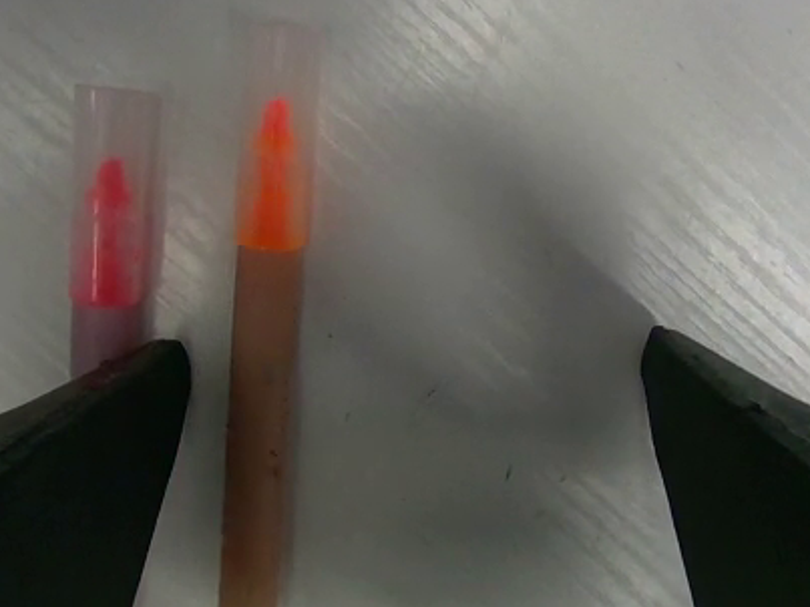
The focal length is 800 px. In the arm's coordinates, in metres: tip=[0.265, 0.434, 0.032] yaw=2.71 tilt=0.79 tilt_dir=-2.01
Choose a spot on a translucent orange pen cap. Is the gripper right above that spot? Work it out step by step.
Translucent orange pen cap: pixel (274, 173)
Spot straight below the gripper: (414, 353)
Error right in the image: about -0.024 m
Error up in the image: about 0.034 m
Image right, in the arm's axes = (cos(yaw), sin(yaw)) = (cos(2.71), sin(2.71)) = (-0.908, 0.418)
Image up, in the arm's axes = (-sin(yaw), cos(yaw)) = (-0.418, -0.908)
Move = error right * image right + error up * image up = -0.024 * (-0.908, 0.418) + 0.034 * (-0.418, -0.908) = (0.008, -0.041) m
Target = tip + move = (0.265, 0.434) + (0.008, -0.041) = (0.273, 0.393) m
Distance to move = sqrt(0.008^2 + (-0.041)^2) = 0.042 m
Lined up (within 0.02 m)? 0.042 >= 0.02, so no
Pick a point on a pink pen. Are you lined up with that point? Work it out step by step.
Pink pen: pixel (113, 119)
Spot straight below the gripper: (414, 353)
Error right in the image: about -0.053 m
Error up in the image: about 0.044 m
Image right, in the arm's axes = (cos(yaw), sin(yaw)) = (cos(2.71), sin(2.71)) = (-0.908, 0.418)
Image up, in the arm's axes = (-sin(yaw), cos(yaw)) = (-0.418, -0.908)
Move = error right * image right + error up * image up = -0.053 * (-0.908, 0.418) + 0.044 * (-0.418, -0.908) = (0.030, -0.062) m
Target = tip + move = (0.265, 0.434) + (0.030, -0.062) = (0.295, 0.372) m
Distance to move = sqrt(0.030^2 + (-0.062)^2) = 0.069 m
Lined up (within 0.02 m)? 0.069 >= 0.02, so no
